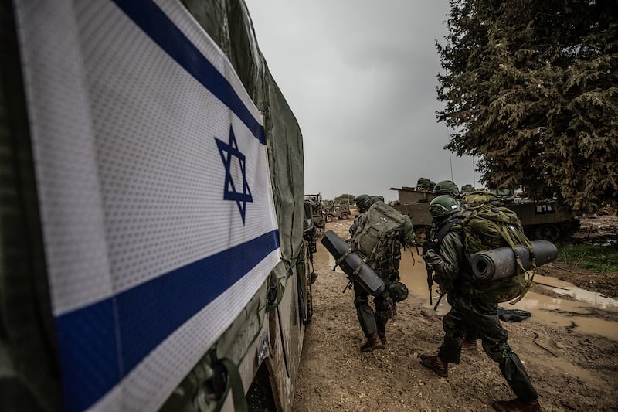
How much length does the rolled sleeping mat at (508,261) have, in m? Digits only.

0.54

Would you mind estimating how wide the military backpack at (494,236) is, in m? Digits only.

0.42

Do you know how wide the rolled sleeping mat at (508,261) is, in m? Digits only.

0.18

